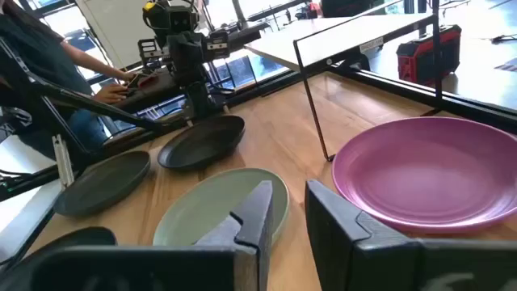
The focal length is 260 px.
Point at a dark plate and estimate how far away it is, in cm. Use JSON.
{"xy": [208, 141], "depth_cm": 59.3}
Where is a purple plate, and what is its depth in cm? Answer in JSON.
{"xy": [424, 170], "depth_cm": 31.6}
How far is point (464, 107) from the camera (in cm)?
38.0
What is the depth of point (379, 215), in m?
0.26
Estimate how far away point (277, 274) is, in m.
0.27
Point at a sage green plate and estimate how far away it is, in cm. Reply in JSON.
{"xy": [202, 208], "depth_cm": 39.1}
